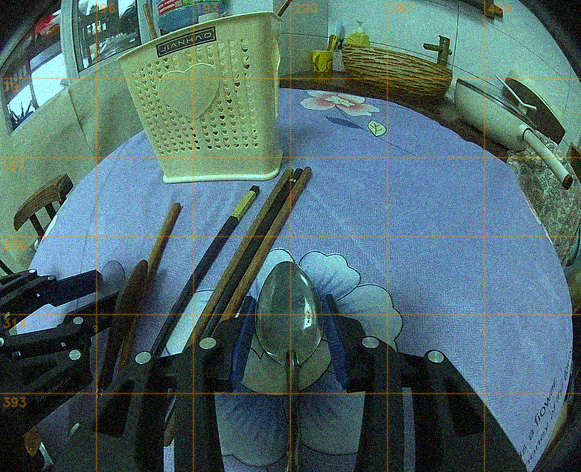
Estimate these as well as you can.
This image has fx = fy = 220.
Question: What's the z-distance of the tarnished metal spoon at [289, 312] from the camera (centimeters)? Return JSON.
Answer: {"result_cm": 11.1}

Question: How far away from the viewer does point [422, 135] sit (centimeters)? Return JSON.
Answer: {"result_cm": 28.4}

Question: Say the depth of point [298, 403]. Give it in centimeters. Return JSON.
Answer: {"result_cm": 9.2}

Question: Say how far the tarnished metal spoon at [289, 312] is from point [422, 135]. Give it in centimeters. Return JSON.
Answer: {"result_cm": 34.8}

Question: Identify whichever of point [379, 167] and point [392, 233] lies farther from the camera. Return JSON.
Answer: {"result": "point [379, 167]"}

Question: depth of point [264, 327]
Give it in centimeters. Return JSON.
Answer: {"result_cm": 11.0}

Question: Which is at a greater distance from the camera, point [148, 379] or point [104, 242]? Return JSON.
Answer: {"result": "point [104, 242]"}

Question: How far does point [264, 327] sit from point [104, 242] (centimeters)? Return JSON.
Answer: {"result_cm": 18.4}

